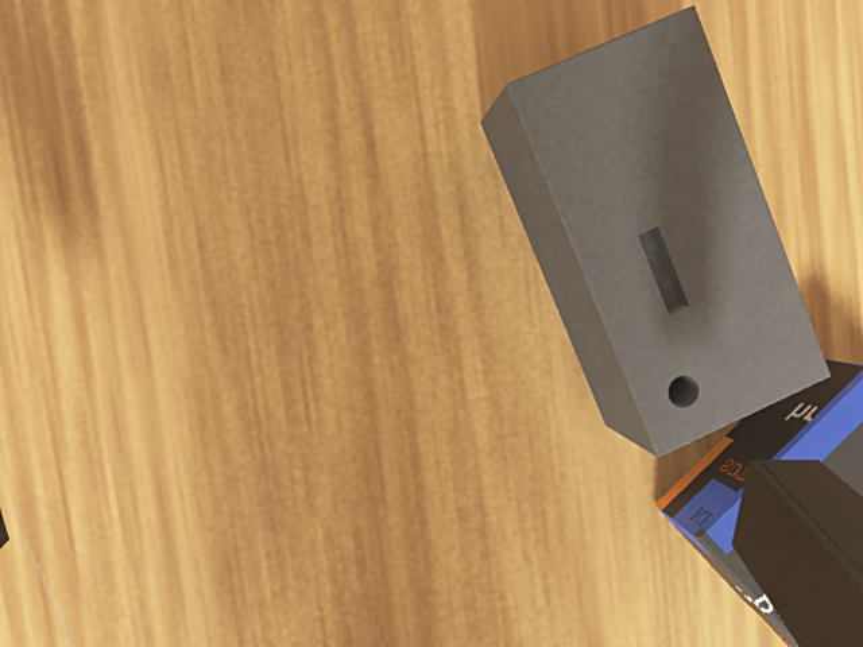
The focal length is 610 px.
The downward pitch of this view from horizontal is 83 degrees.
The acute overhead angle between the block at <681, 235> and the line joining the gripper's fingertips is 66 degrees.
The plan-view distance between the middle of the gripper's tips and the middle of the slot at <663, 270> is 0.06 m.
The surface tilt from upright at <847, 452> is 90 degrees.
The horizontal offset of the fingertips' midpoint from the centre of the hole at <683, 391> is 0.06 m.
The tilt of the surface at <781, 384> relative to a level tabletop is 0 degrees.
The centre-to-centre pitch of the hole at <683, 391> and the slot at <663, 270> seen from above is 0.02 m.
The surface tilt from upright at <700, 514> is 0 degrees.
